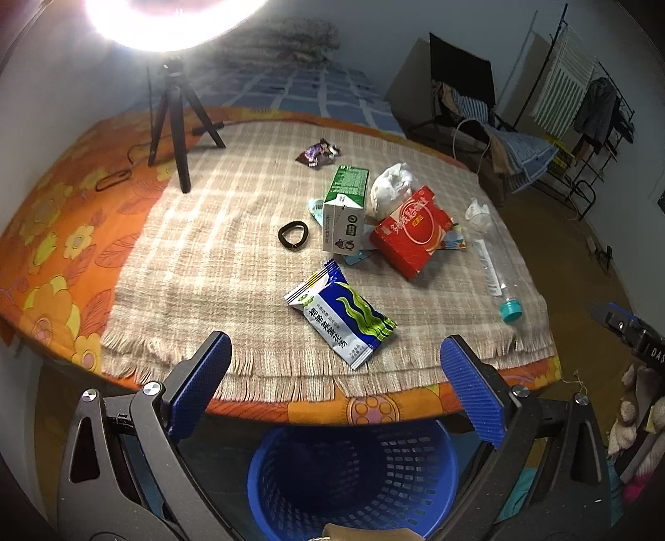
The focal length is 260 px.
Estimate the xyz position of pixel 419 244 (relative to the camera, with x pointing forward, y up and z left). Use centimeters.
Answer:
(31.4, 2.3, -11.0)

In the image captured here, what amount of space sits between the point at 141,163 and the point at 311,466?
66.7 centimetres

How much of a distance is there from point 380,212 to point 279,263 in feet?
0.528

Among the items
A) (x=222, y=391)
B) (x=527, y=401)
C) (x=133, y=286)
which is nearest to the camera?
(x=527, y=401)

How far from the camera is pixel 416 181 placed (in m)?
0.390

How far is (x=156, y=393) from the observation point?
0.061 metres

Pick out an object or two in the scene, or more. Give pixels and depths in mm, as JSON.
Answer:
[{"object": "blue basket", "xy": [353, 478], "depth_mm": 379}, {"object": "snack packet", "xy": [340, 318], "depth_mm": 248}]

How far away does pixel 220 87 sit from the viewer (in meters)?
0.729

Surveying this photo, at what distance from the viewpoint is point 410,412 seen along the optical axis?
0.724 ft

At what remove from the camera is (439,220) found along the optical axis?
351mm

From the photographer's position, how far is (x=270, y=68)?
1023mm

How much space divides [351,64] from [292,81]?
83.5 cm

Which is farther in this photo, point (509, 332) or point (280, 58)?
point (280, 58)

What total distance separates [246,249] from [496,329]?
0.344m

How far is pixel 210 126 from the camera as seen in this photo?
35.5 centimetres

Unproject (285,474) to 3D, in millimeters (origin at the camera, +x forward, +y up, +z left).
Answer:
(347, -389, 88)

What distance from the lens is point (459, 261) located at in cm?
36.4

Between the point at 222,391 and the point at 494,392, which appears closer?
the point at 494,392
